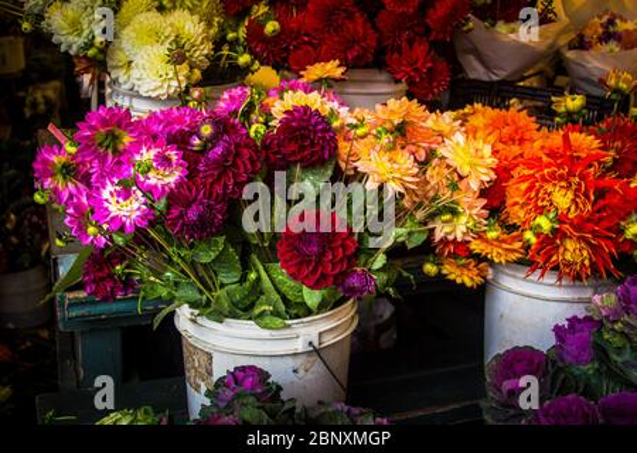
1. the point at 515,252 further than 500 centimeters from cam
No
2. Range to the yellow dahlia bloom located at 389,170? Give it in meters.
2.039 meters
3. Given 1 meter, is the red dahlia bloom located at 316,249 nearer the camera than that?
No
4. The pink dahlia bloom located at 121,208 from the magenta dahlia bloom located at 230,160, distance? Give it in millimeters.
197 millimeters
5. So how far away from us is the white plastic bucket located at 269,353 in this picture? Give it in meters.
2.104 meters
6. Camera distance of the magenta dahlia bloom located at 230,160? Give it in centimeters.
196.1 centimeters
